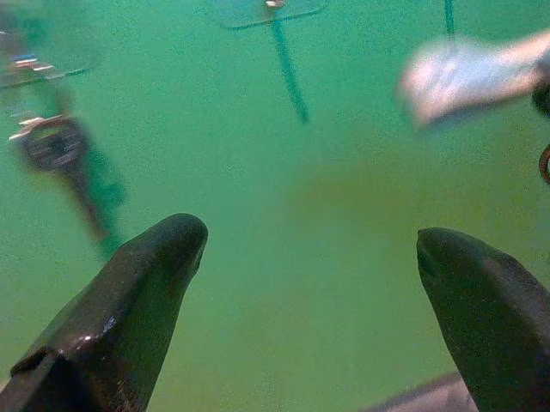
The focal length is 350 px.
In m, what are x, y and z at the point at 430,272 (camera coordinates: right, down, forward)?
(0.042, 0.018, 0.095)

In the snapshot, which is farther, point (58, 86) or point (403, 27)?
point (403, 27)

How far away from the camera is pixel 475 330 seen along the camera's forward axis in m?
0.08

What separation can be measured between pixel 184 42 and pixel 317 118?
0.302 feet

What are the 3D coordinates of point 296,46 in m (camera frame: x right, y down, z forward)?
(0.012, -0.096, 0.212)

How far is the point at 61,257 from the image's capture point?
0.687ft

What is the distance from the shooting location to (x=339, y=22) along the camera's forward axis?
215mm

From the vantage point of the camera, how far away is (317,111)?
0.749 ft

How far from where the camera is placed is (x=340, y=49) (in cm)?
22.0

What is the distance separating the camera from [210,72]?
0.665ft

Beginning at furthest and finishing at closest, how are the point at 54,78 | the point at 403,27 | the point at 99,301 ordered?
the point at 403,27, the point at 54,78, the point at 99,301

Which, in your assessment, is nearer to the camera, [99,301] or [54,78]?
[99,301]

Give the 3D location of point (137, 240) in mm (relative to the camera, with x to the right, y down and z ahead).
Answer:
(-32, 8, 80)

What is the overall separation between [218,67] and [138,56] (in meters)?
0.04

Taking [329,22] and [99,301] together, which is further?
[329,22]

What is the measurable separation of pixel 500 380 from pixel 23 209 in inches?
8.91

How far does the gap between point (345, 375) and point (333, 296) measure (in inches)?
3.66

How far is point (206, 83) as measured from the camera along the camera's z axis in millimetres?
204

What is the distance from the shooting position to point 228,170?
0.22 metres

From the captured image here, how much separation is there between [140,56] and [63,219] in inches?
4.07

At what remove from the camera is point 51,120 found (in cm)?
18.6

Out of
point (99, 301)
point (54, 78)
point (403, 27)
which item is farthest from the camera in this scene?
point (403, 27)

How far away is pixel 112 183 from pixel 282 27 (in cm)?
13.7
